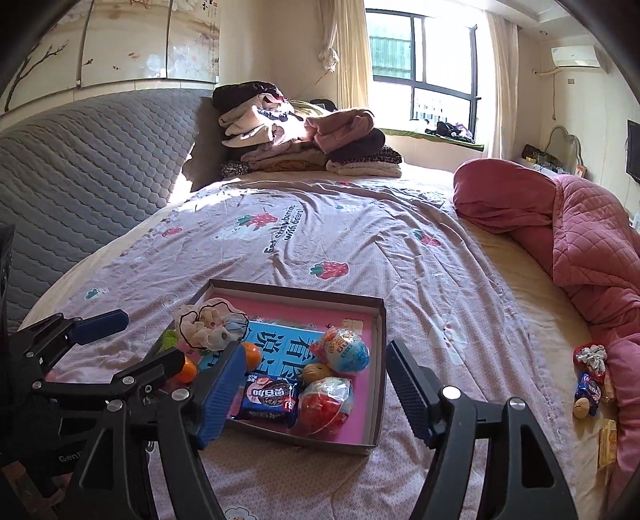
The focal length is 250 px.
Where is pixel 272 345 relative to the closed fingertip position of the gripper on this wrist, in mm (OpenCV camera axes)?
(-63, 54, 200)

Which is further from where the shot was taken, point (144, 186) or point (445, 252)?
point (144, 186)

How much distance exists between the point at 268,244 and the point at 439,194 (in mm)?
743

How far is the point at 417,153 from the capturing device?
233.3cm

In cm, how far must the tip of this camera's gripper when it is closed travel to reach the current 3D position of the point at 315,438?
13.8

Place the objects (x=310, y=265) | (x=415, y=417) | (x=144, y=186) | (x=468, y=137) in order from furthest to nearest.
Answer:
(x=468, y=137), (x=144, y=186), (x=310, y=265), (x=415, y=417)

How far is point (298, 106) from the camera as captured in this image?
1476mm

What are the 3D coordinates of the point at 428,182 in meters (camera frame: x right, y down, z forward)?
(0.547, -0.480, 1.056)

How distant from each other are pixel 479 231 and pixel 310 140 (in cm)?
97.7

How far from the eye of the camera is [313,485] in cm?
17.7

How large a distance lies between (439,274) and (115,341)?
62.1 centimetres

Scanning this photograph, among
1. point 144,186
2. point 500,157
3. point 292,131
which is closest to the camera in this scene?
point 144,186

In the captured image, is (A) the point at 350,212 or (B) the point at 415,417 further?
(A) the point at 350,212

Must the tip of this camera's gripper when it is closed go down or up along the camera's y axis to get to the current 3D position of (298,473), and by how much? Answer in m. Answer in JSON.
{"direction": "down", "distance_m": 0.155}

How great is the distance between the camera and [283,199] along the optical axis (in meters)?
0.777

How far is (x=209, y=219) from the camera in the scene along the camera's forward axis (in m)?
0.681

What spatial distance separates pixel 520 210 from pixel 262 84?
1.464 m

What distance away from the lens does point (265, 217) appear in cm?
66.8

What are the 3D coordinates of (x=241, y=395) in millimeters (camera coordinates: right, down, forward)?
(-91, 138, 261)

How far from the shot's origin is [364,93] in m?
1.926

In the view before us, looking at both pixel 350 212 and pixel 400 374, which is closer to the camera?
pixel 400 374

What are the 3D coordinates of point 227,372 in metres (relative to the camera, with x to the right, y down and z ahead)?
(-0.037, 0.037, 0.090)

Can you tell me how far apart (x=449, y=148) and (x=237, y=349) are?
2989 mm

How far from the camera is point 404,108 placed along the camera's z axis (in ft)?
8.304

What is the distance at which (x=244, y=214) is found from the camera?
2.281 feet

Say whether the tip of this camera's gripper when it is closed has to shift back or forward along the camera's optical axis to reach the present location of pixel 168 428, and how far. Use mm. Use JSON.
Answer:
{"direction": "back", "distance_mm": 75}

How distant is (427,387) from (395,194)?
2.756 ft
